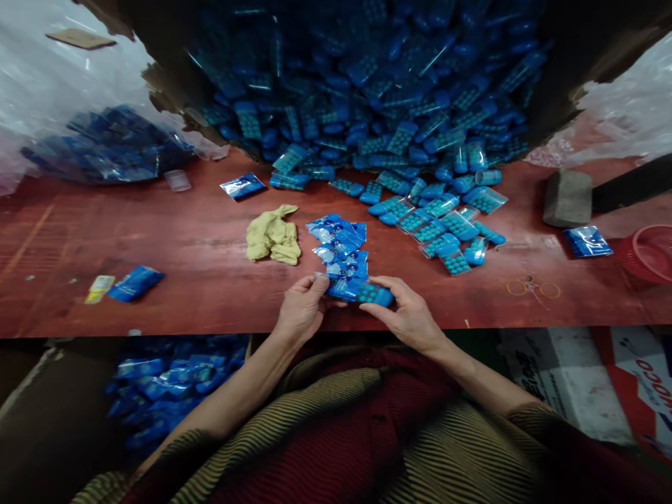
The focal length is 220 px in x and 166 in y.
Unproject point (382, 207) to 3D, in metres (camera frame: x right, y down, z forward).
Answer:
(0.086, -0.108, 0.399)

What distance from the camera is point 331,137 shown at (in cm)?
41.8

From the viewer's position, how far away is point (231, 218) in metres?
0.445

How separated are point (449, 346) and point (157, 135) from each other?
26.22 inches

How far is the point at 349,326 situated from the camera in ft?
1.124

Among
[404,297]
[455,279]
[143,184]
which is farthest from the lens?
[143,184]

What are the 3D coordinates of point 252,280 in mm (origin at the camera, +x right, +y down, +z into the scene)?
(-136, 62, 386)

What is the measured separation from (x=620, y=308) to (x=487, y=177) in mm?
373

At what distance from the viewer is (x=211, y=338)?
54.2 cm

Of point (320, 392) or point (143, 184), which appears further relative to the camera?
point (143, 184)

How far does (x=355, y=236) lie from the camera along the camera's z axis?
40.0cm

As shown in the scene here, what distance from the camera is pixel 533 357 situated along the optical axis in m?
0.725

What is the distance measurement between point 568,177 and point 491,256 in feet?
0.855

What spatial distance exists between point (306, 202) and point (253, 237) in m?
0.134

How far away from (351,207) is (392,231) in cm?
10.0

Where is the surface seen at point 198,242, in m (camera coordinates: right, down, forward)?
(-0.246, -0.023, 0.432)

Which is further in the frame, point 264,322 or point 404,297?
point 264,322

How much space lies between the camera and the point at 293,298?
0.952 feet

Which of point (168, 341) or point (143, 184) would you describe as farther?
point (168, 341)

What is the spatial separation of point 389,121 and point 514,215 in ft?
1.121

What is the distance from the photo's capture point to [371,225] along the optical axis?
0.409 meters

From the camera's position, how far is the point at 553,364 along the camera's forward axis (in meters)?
0.646

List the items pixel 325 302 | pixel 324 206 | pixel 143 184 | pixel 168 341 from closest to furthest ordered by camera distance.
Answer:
1. pixel 325 302
2. pixel 324 206
3. pixel 143 184
4. pixel 168 341
